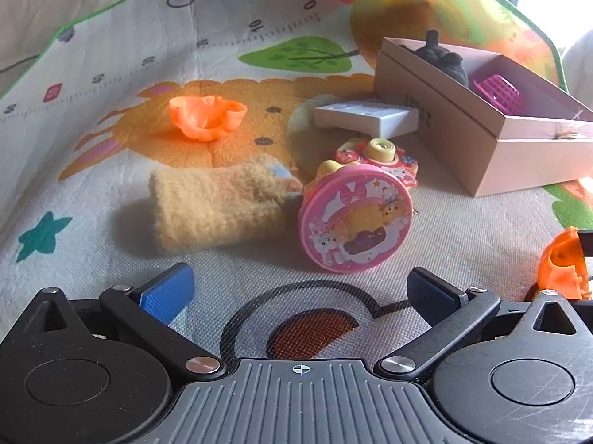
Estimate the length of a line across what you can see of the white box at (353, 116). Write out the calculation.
Real size: about 8.6 cm
Endpoints: (312, 112), (418, 123)
Apparent size = sqrt((418 - 312)^2 + (123 - 112)^2) = 107 px
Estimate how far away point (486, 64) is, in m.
0.364
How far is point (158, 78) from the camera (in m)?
0.379
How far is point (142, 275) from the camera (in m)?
0.144
